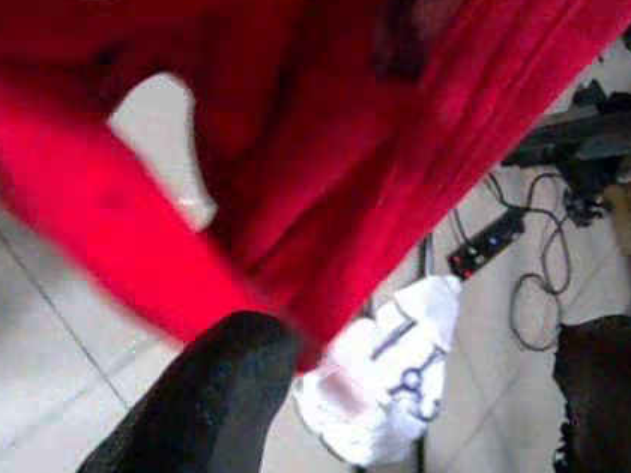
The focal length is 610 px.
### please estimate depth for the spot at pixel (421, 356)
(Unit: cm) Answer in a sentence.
The camera depth at the spot at pixel (421, 356) is 99.7 centimeters.

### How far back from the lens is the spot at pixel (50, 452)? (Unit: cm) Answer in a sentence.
The depth of the spot at pixel (50, 452) is 72.9 centimeters.

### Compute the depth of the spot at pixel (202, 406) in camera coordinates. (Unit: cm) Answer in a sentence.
The camera sees the spot at pixel (202, 406) at a depth of 7.1 centimeters.

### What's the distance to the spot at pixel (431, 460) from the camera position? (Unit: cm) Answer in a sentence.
Seen from the camera, the spot at pixel (431, 460) lies at a depth of 105.0 centimeters.

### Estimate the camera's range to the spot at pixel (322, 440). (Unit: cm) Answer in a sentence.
Seen from the camera, the spot at pixel (322, 440) lies at a depth of 92.4 centimeters.

